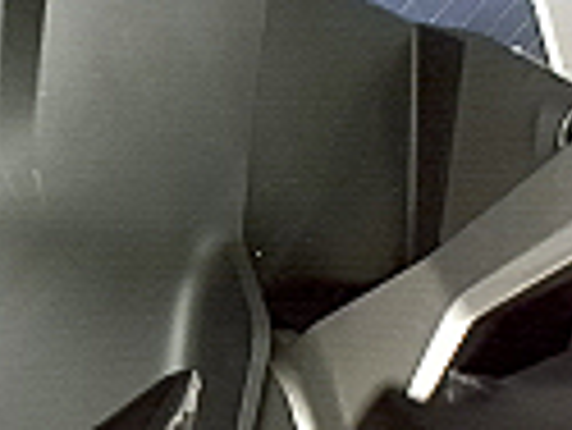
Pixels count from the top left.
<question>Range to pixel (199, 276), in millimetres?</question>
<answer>around 238 millimeters</answer>
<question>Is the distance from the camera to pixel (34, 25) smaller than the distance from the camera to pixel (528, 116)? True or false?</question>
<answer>true</answer>
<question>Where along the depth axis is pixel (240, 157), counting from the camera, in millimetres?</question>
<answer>around 253 millimeters</answer>
